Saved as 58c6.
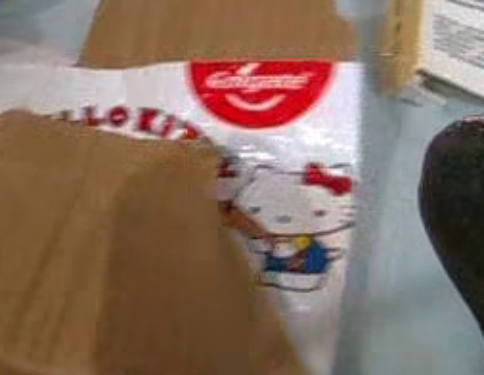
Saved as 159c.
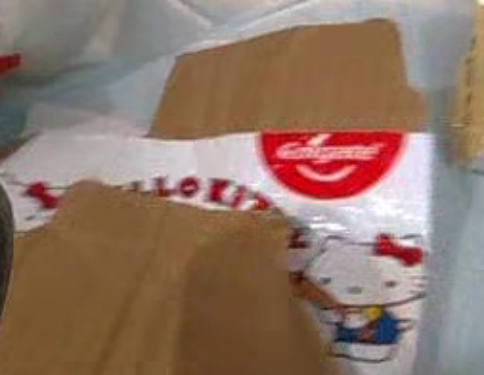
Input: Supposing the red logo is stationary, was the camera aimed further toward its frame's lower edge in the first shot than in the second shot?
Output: yes
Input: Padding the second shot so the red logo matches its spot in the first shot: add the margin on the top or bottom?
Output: bottom
